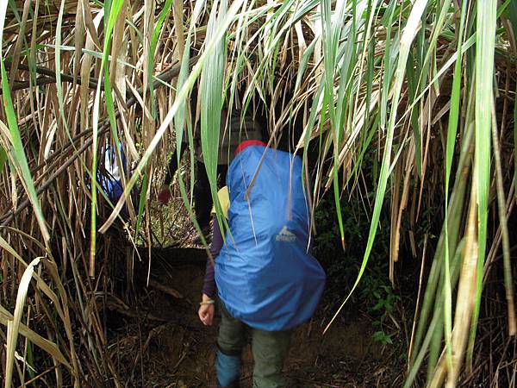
The photo places the blue backpack rain cover at (269,244) at a depth of 3.56 m.
